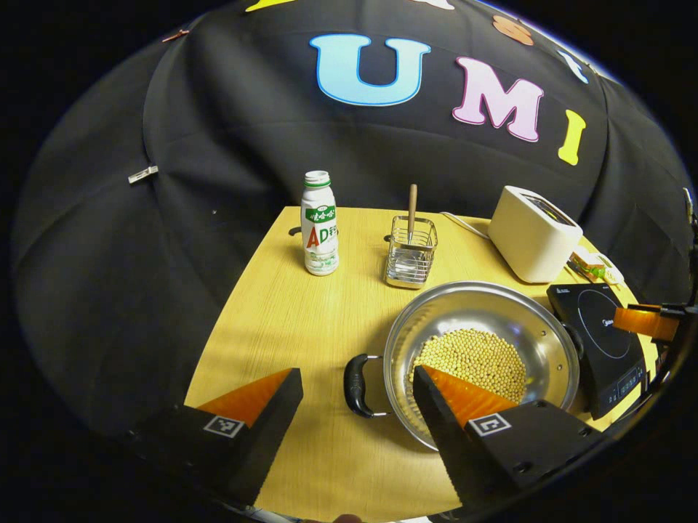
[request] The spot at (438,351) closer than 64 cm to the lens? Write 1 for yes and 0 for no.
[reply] 1
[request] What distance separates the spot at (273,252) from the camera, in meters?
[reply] Depth: 0.473 m.
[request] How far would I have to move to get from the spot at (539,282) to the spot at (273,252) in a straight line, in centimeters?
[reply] About 60.7 cm apart.
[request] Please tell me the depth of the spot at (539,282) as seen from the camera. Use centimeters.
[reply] I'd say 41.0 cm.
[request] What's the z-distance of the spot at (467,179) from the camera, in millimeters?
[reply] 662 mm, roughly.
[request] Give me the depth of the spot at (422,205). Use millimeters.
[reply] It's 744 mm away.
